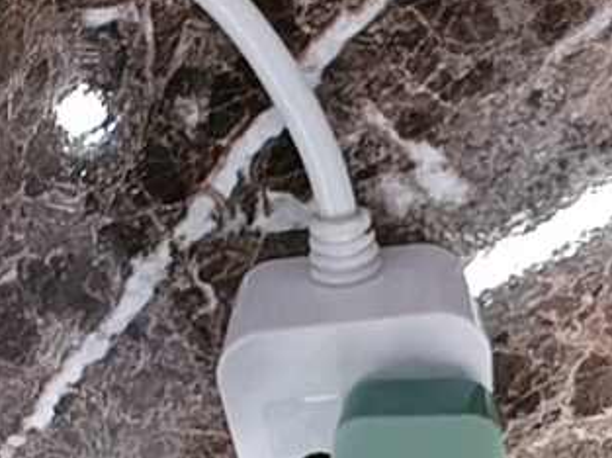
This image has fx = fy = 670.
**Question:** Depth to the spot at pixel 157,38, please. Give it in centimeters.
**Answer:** 12.6 cm

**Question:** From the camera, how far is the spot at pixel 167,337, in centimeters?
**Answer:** 14.8 cm

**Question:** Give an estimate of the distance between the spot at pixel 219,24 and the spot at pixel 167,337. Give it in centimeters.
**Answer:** 7.0 cm

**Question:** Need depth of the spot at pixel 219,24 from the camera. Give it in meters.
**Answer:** 0.119 m

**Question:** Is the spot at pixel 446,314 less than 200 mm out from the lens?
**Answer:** yes

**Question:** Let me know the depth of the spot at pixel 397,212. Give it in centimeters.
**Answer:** 13.5 cm

